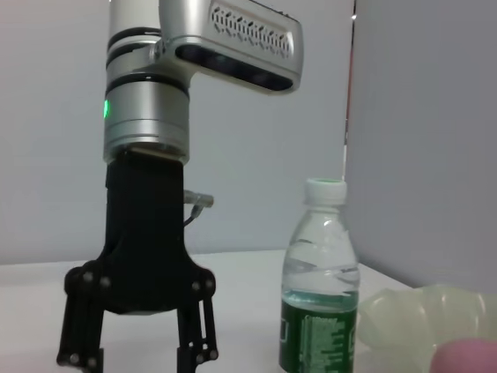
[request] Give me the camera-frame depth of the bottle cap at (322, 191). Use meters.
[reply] Around 0.406 m.
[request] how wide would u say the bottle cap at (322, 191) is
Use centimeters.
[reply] Around 1.9 cm.
